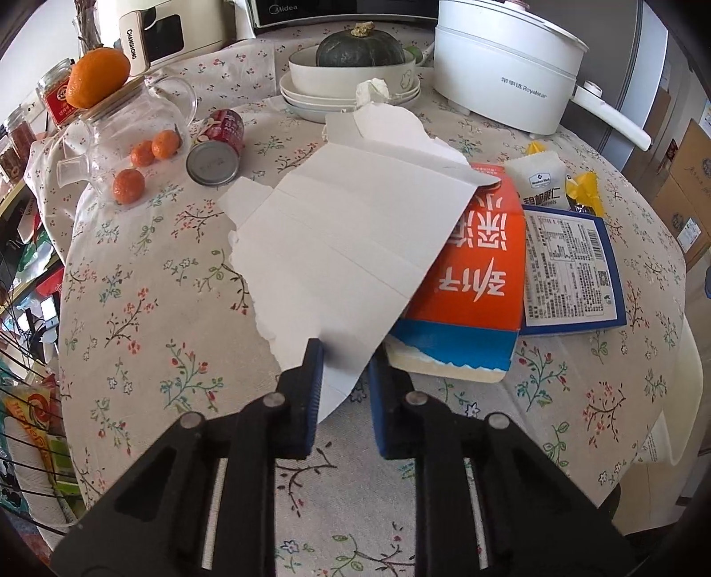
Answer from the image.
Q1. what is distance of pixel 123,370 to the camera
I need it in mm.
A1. That's 137 millimeters.

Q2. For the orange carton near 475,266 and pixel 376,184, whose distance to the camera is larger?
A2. Pixel 376,184, I'd say.

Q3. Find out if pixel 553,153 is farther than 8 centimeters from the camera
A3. Yes

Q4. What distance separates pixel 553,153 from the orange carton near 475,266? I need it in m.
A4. The distance is about 0.155 meters.

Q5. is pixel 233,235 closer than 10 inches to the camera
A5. Yes

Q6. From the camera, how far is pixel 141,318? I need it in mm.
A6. Depth: 158 millimeters.

